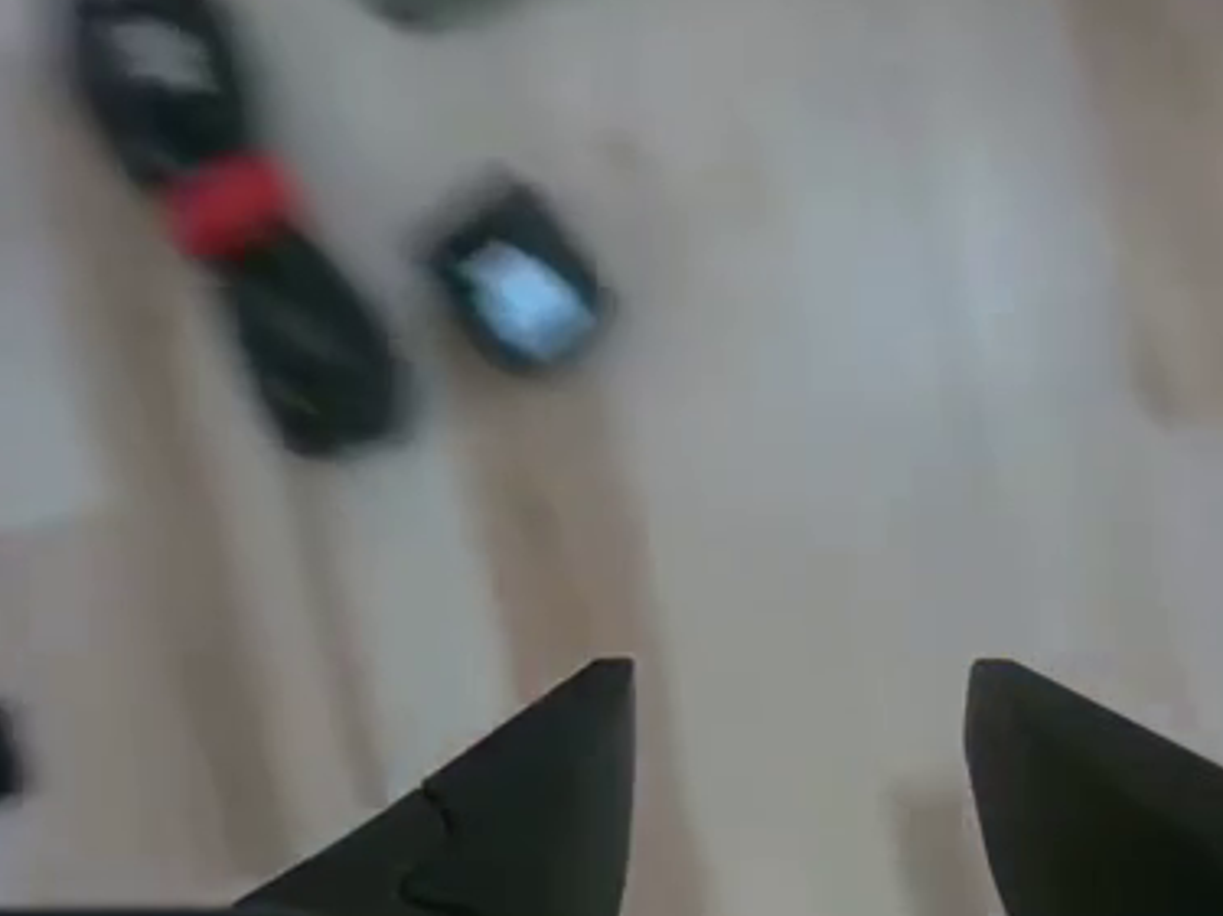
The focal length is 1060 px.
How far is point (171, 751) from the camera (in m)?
0.264
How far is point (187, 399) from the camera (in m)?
0.261
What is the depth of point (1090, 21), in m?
0.277
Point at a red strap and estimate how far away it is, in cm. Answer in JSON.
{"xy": [226, 203], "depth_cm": 23.4}
